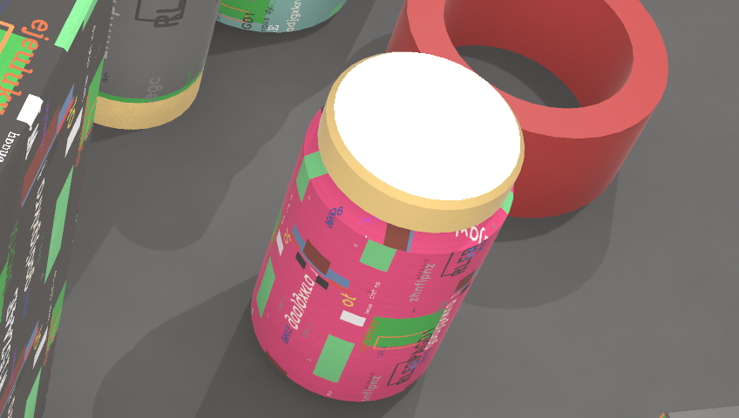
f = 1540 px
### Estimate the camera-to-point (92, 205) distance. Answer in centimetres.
Roughly 54.3 centimetres.

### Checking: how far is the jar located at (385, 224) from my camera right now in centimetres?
Roughly 44.7 centimetres.

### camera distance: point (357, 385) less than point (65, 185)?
No.

